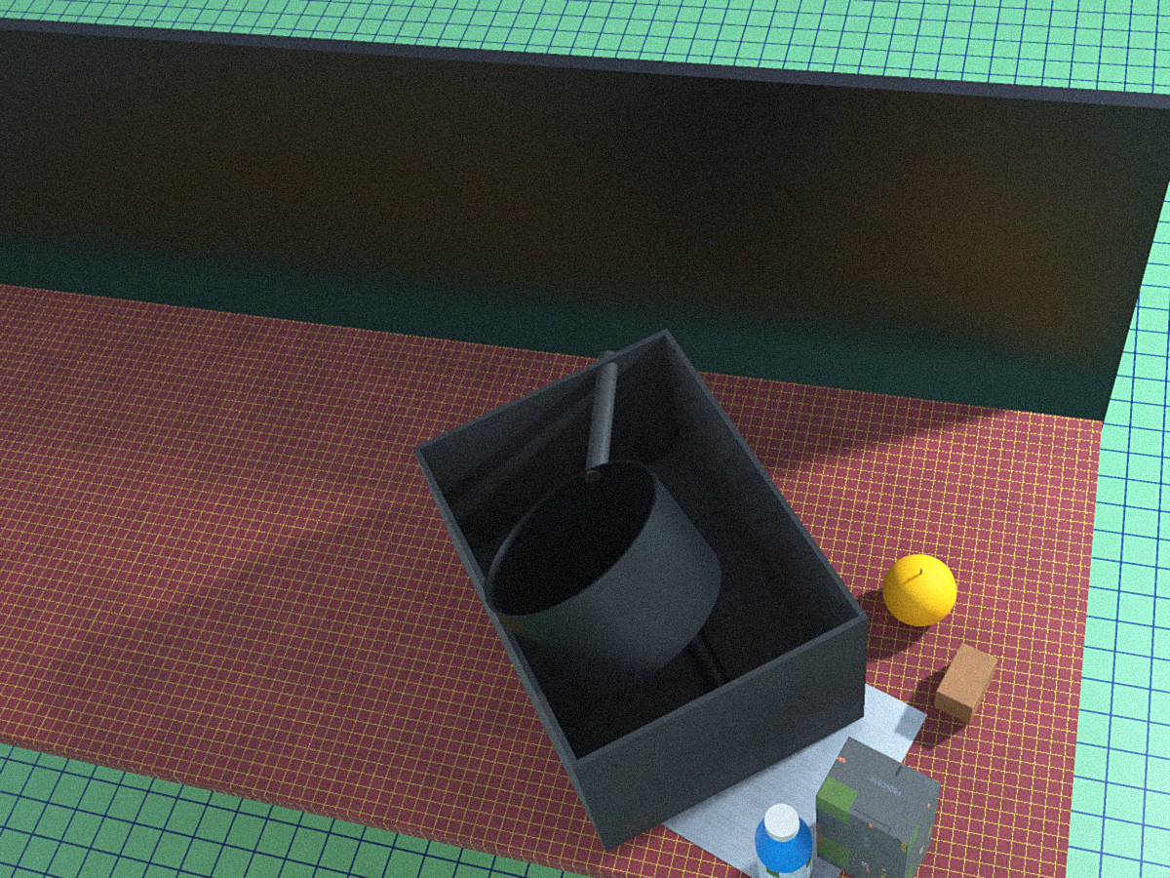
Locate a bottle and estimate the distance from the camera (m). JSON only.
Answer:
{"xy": [784, 845], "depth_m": 1.250}

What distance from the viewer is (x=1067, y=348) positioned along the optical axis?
1.62 m

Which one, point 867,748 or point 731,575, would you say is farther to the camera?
point 731,575

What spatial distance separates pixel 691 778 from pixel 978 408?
587mm

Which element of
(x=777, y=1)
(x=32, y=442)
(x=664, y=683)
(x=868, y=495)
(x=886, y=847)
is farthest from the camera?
(x=777, y=1)

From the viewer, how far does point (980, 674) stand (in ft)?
4.67

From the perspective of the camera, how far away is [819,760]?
4.710 feet

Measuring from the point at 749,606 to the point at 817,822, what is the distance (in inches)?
11.81

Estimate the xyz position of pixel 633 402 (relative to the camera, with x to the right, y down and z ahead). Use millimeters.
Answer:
(54, -41, 1565)

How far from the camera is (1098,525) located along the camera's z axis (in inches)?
93.30

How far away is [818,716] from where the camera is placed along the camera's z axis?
139.9 centimetres

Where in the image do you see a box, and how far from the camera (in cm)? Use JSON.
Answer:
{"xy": [965, 683], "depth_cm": 142.0}

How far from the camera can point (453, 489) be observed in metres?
1.54

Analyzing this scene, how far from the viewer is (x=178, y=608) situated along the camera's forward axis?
65.11 inches

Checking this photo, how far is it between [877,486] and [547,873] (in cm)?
91.5

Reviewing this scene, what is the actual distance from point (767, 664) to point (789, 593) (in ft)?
0.78

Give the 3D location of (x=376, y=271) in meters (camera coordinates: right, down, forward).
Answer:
(-0.274, -0.220, 1.846)

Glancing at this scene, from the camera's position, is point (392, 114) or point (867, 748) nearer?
point (867, 748)

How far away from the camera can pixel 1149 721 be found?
216.5 centimetres
